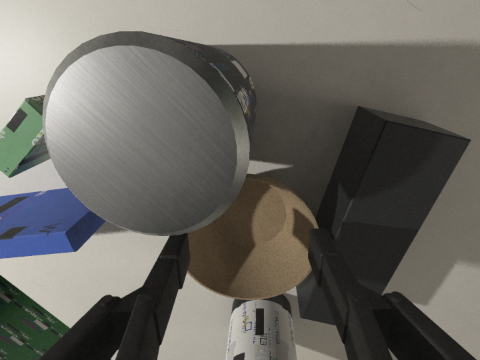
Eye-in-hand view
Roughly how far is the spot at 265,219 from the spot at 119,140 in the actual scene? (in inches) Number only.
6

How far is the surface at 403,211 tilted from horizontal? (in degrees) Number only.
0

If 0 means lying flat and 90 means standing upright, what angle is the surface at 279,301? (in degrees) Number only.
89

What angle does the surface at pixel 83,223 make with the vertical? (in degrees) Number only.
0

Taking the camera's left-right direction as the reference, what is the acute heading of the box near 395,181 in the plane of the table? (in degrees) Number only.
78

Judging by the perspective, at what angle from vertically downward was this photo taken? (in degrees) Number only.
24

